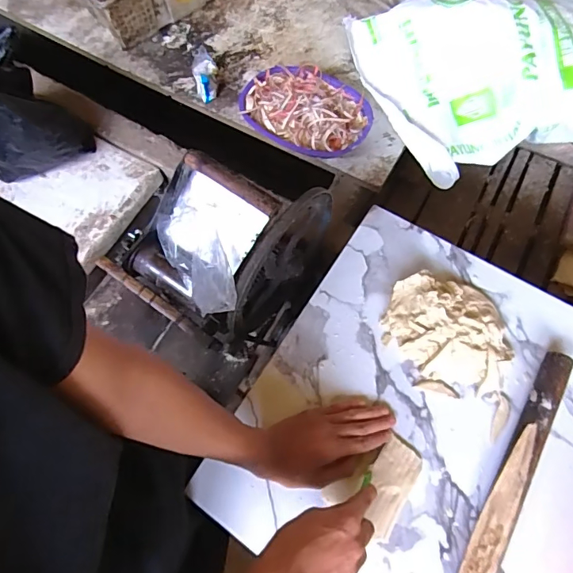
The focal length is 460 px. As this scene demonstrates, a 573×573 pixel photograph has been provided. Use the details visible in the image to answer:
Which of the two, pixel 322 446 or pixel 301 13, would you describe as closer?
pixel 322 446

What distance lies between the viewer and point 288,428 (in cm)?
59.4

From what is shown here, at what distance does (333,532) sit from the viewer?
0.488 m

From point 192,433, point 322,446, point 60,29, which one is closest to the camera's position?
point 192,433

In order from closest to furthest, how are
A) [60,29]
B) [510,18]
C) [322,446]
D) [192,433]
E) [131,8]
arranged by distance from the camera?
[192,433] < [322,446] < [510,18] < [131,8] < [60,29]

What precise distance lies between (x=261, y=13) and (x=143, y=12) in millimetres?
318

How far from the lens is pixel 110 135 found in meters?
1.069

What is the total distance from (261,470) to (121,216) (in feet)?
2.204

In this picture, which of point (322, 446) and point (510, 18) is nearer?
point (322, 446)

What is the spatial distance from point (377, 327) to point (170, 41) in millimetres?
944

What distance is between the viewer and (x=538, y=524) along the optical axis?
58.2 cm

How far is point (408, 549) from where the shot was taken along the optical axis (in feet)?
1.897

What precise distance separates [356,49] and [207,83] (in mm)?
354

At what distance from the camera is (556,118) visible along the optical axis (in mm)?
874

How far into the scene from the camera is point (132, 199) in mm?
1018

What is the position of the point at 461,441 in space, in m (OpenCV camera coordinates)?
(0.226, 0.193, 0.612)

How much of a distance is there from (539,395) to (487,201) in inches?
26.61

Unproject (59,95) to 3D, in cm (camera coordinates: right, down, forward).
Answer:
(-56.9, -48.5, 110.0)

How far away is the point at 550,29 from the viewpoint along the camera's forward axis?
0.863 m

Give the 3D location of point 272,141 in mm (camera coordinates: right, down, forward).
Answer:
(-33, -337, 1007)

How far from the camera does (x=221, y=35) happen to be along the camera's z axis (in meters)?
1.134

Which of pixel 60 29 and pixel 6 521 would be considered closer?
pixel 6 521

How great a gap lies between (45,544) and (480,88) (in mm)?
1027
